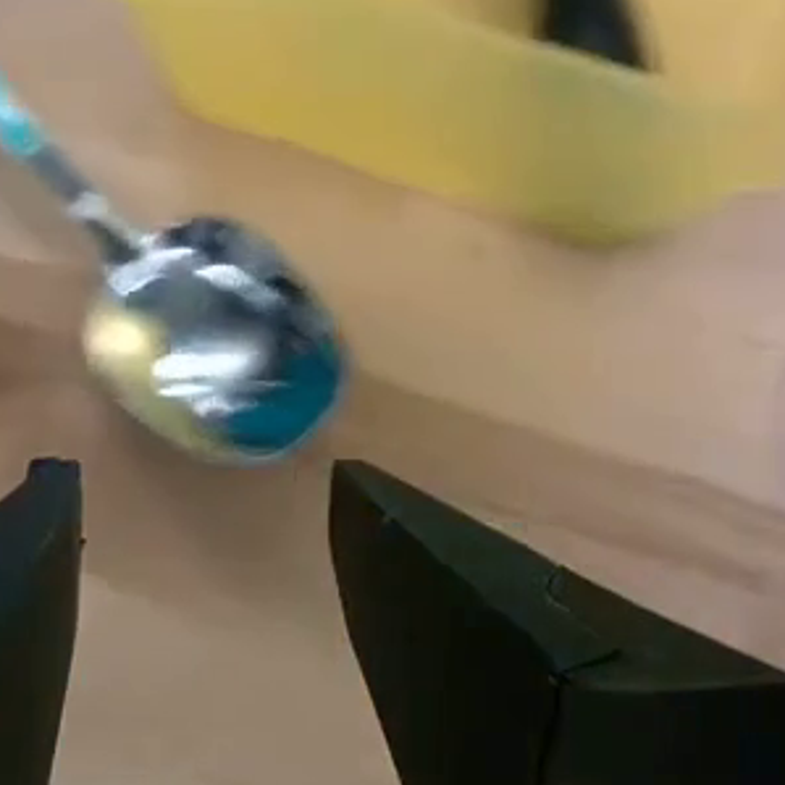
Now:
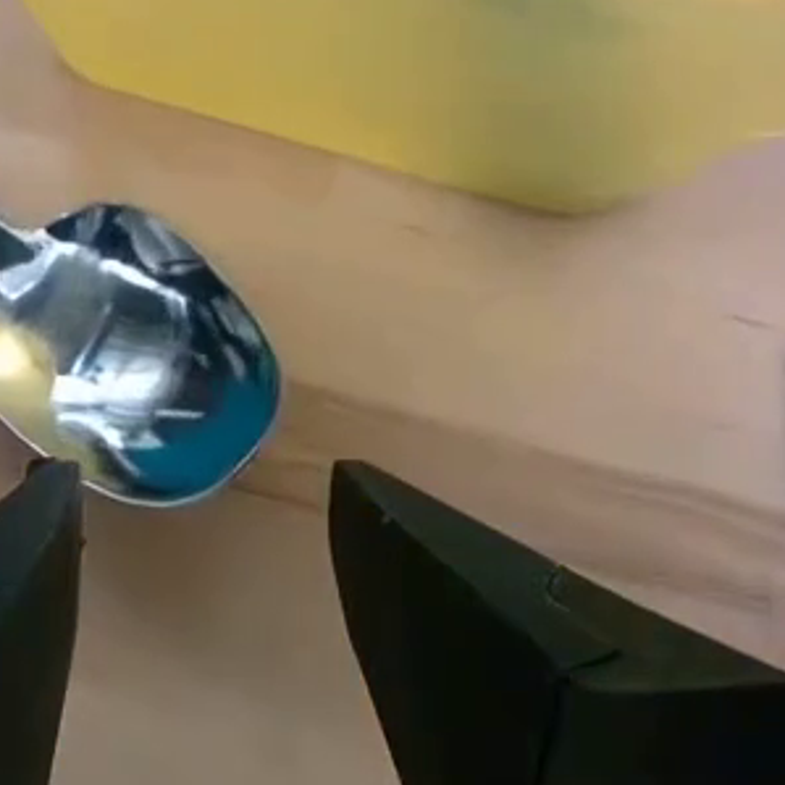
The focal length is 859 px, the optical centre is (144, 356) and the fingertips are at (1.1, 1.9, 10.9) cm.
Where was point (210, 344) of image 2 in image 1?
[283, 338]
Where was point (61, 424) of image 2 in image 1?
[159, 395]
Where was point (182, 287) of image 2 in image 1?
[267, 290]
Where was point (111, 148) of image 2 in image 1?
[219, 171]
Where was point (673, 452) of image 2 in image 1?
[681, 450]
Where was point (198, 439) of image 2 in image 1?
[269, 413]
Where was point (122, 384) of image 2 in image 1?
[213, 365]
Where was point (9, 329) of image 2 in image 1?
[120, 317]
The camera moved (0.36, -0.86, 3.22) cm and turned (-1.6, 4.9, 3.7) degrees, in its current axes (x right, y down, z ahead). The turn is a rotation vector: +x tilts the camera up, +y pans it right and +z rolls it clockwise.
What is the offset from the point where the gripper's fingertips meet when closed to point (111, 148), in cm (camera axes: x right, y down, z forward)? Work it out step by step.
Same point in image 1: (219, 171)
Lens distortion: small
With the camera's turn undone = (219, 171) rotated by (1.6, -4.9, -3.7) degrees = (133, 144)
Parallax in x = 133 - 111 = 22 px
Pixels from centre = 133 - 144 = -11 px
Depth = (focal length * move right - pixels from centre * move ahead) / parallax = (859 * 0.36 - (-11) * 3.22) / 22 = (309.24 - (-35.42)) / 22 = 344.66 / 22 = 15.7 cm
Right of the camera = (x - centre x) * depth / focal length = (111 - 144) * 15.7 / 859 = -0.6 cm
Down from the camera = (y - centre y) * depth / focal length = (148 - 356) * 15.7 / 859 = -3.8 cm
Offset = (right, down, depth) - fingertips = (-0.6, -3.8, 15.7) - (1.1, 1.9, 10.9) = (-1.7, -5.7, 4.8) cm
Between the fingers? no
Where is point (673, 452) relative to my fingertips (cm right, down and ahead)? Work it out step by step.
Same point in image 1: (681, 450)
Lens distortion: small
With the camera's turn undone = (681, 450) rotated by (1.6, -4.9, -3.7) degrees = (587, 391)
Parallax in x = 587 - 673 = -86 px
Pixels from centre = 587 - 144 = 443 px
Depth = (focal length * move right - pixels from centre * move ahead) / parallax = (859 * 0.36 - 443 * 3.22) / (-86) = (309.24 - 1426.46) / (-86) = -1117.22 / (-86) = 13.0 cm
Right of the camera = (x - centre x) * depth / focal length = (673 - 144) * 13.0 / 859 = 8.0 cm
Down from the camera = (y - centre y) * depth / focal length = (452 - 356) * 13.0 / 859 = 1.5 cm
Offset = (right, down, depth) - fingertips = (8.0, 1.5, 13.0) - (1.1, 1.9, 10.9) = (6.9, -0.4, 2.1) cm
Between the fingers? no
